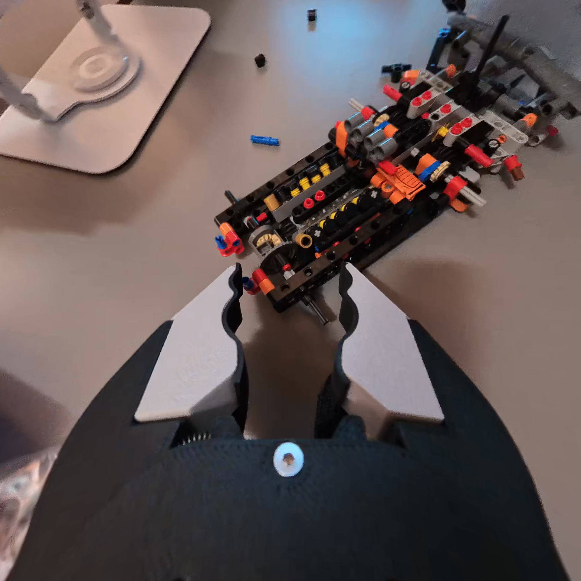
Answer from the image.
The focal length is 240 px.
Operator: closest to cam between the spot at column 280, row 145 and the spot at column 257, row 225?
Robot: spot at column 257, row 225
Operator: closest to cam between the spot at column 15, row 320 and the spot at column 359, row 5?
Robot: spot at column 15, row 320
Operator: closest to cam between the spot at column 578, row 365 and the spot at column 66, row 335?
Robot: spot at column 578, row 365
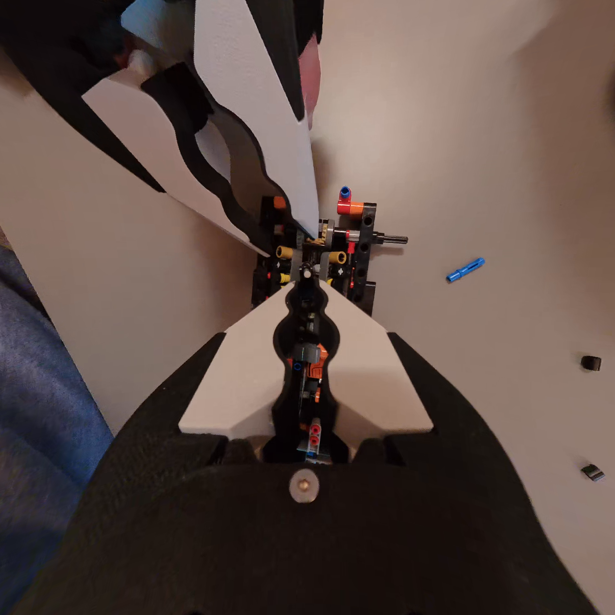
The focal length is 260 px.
Operator: closest to cam between the spot at column 573, row 104 and the spot at column 531, row 584?
Robot: spot at column 531, row 584
Operator: closest to cam between the loose blue pin at pixel column 465, row 269 and the spot at column 132, row 86?
Robot: spot at column 132, row 86
Operator: closest to cam between the spot at column 269, row 209 and the spot at column 372, row 344?
Robot: spot at column 372, row 344
